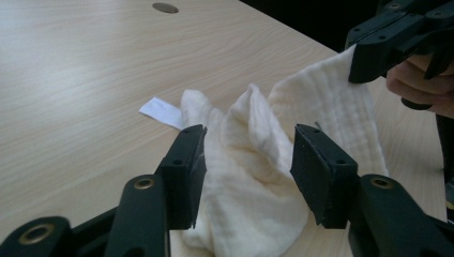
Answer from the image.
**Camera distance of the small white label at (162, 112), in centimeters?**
24.3

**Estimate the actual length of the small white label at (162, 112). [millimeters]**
44

